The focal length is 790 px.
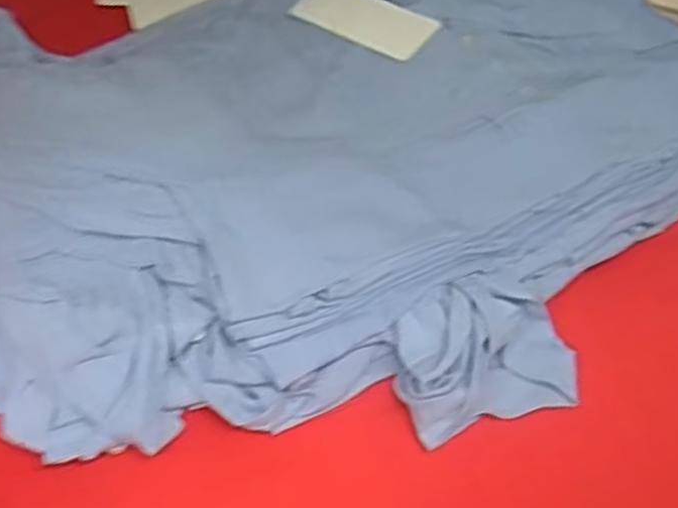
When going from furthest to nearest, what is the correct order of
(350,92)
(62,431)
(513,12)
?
(513,12) → (350,92) → (62,431)

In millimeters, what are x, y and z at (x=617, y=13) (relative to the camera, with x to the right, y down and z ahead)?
(211, -183, 631)

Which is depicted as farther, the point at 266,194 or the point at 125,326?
the point at 266,194

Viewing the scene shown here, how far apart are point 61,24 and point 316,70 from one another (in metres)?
0.275

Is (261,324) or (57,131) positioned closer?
(261,324)

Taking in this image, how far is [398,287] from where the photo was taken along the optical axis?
0.468 m

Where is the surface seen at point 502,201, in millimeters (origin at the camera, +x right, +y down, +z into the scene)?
(103, -33, 517)

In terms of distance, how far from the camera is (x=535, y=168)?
0.530m

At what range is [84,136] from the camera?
481 millimetres

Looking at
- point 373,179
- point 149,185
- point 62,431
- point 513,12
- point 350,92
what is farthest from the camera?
point 513,12

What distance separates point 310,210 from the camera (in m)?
0.490

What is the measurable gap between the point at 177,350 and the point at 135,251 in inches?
2.45

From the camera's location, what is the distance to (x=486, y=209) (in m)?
0.512

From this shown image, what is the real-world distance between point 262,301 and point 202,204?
74 millimetres

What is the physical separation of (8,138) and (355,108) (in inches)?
9.18

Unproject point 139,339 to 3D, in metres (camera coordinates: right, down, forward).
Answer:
(-0.109, 0.047, 0.424)

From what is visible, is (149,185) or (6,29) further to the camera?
(6,29)

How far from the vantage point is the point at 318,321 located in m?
0.447

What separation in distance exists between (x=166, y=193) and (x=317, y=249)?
9.6 cm

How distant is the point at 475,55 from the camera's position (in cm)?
59.7

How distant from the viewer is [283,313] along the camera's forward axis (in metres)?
0.442

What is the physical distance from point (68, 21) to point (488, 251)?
1.490 ft

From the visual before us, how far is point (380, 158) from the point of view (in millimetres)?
531
